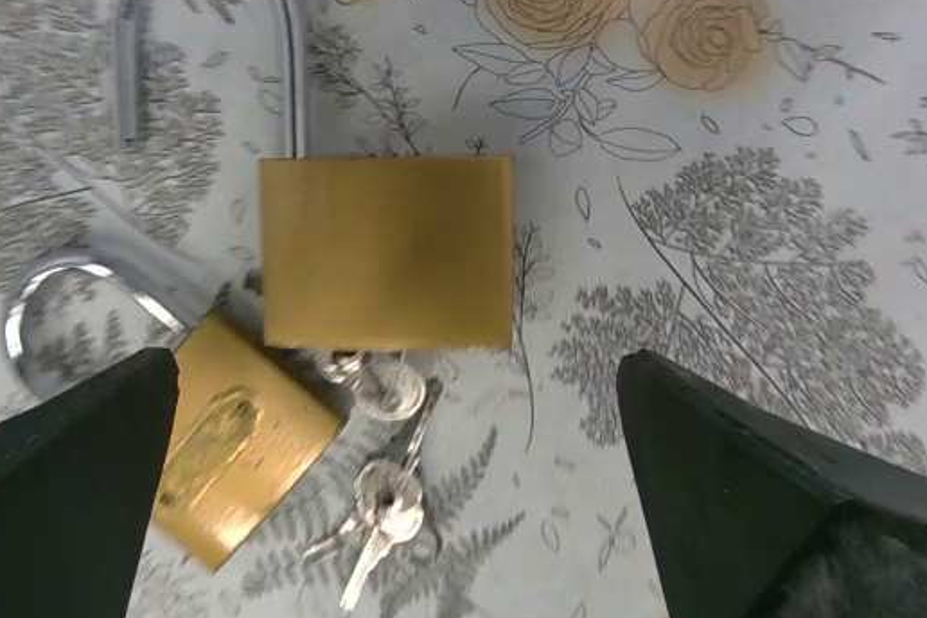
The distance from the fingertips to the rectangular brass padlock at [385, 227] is 54 millimetres.
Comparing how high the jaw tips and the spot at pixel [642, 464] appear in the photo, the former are higher.
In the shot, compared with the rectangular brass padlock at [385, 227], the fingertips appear lower.
